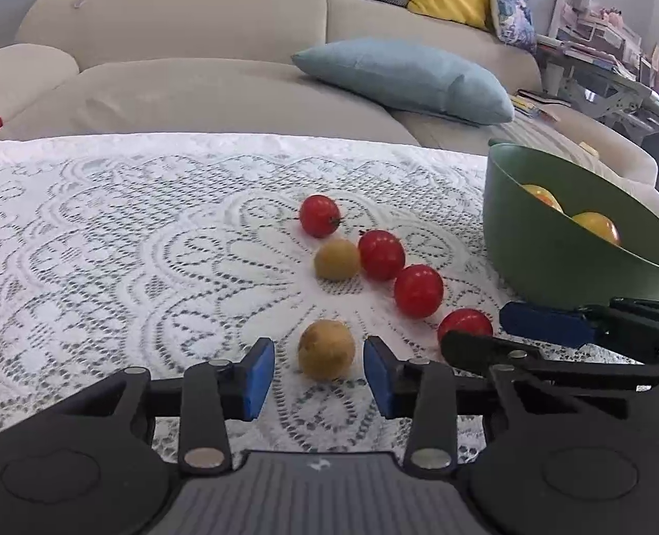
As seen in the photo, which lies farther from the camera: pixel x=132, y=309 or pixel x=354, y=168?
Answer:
Pixel x=354, y=168.
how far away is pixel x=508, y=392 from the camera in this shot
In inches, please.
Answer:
Around 3.4 inches.
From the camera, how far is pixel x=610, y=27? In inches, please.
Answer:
It's about 47.2 inches away.
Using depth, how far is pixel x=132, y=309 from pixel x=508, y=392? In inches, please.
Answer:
About 7.2 inches apart.
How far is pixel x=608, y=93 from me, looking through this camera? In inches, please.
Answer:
That's 47.3 inches.
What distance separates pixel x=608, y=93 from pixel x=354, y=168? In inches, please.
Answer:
Straight line: 60.9 inches.
